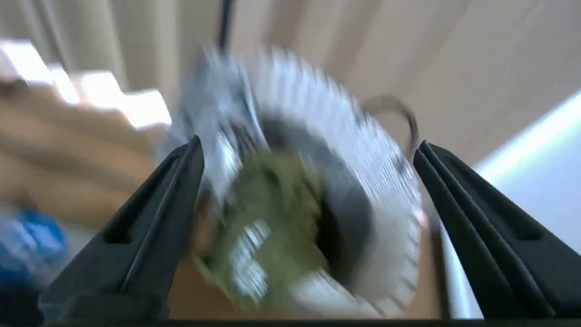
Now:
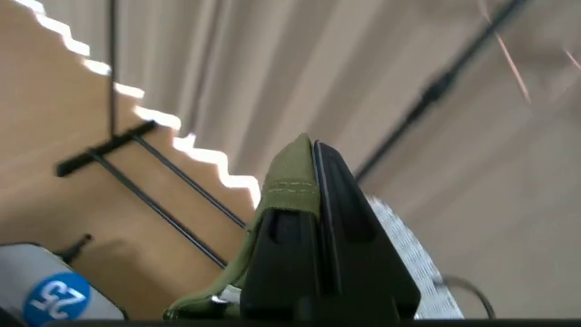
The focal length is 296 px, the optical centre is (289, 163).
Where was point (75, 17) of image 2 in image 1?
out of view
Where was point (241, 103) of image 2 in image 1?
[99, 18]
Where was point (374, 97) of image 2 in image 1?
out of view
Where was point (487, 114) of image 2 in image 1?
out of view
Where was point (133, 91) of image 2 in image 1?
out of view
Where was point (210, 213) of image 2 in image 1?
[115, 161]
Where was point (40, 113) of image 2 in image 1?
out of view
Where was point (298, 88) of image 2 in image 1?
out of view
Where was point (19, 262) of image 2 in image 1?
out of view
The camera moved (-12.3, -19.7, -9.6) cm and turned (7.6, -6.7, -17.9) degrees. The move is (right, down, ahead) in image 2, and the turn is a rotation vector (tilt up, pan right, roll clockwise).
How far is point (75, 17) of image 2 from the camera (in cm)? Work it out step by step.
Same point in image 1: out of view, so can't triangulate
Estimated depth ≈ 104.8 cm
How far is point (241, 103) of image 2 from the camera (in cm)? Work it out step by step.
Same point in image 1: (99, 18)
Lens distortion: small
Without the rotation = (99, 18) rotated by (-7.6, 6.7, 17.9) degrees = (195, 30)
Parallax in y = 30 − 103 = -73 px
Pixels from centre = 30 − 163 = -133 px
Depth = (focal length × move down − pixels from centre × move ahead) ÷ parallax = (296 × (-19.7) − (-133) × (-9.6)) ÷ (-73) = (-5831.2 − 1276.8) ÷ (-73) = -7108 ÷ (-73) = 97.4 cm
